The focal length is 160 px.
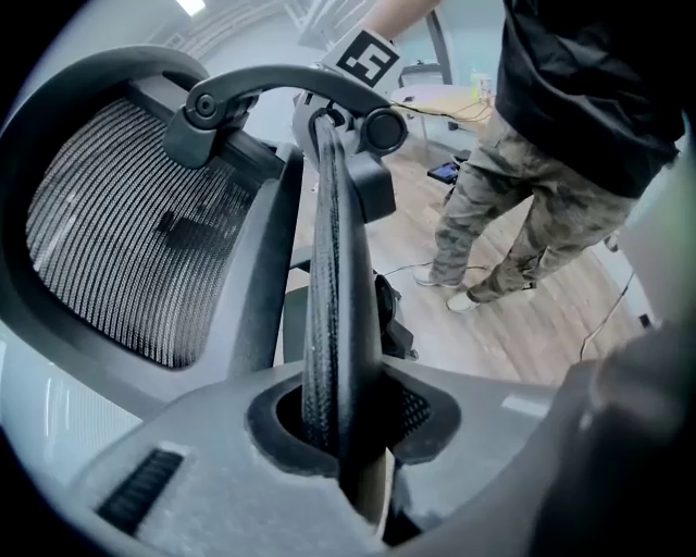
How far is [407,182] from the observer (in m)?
1.489

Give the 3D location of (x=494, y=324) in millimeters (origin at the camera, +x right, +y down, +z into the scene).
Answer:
(832, 270, 738)

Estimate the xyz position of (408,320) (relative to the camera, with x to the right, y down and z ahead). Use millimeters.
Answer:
(365, 262, 954)

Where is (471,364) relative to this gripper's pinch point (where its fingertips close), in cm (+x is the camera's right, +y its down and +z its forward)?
(65.5, 42.0, 59.4)

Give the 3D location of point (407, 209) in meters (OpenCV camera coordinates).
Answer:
(0.512, -0.597, 1.329)

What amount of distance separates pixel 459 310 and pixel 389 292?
2.532 ft

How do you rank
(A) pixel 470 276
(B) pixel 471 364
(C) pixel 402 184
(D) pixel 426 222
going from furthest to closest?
1. (C) pixel 402 184
2. (D) pixel 426 222
3. (A) pixel 470 276
4. (B) pixel 471 364

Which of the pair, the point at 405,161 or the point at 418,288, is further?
the point at 405,161

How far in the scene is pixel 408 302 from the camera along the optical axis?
0.999m

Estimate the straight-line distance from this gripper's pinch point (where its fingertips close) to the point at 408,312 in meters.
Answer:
0.951

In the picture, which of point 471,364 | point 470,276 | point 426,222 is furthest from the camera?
point 426,222

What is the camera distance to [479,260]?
3.062 feet

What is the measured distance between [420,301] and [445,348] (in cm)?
31.5

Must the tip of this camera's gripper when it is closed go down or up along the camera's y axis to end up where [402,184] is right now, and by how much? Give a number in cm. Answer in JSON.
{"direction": "up", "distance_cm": 100.4}

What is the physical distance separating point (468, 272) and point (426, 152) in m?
1.660

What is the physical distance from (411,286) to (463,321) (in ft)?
1.264

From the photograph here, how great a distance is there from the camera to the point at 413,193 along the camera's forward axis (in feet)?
4.550

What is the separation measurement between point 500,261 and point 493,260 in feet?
0.182

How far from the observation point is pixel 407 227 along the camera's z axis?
1.247m

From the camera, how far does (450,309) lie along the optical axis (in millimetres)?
869

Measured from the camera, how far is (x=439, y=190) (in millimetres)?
1289

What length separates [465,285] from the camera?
2.969ft

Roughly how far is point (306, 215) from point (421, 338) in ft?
5.687

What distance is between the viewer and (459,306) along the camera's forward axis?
831mm

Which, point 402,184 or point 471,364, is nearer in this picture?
point 471,364
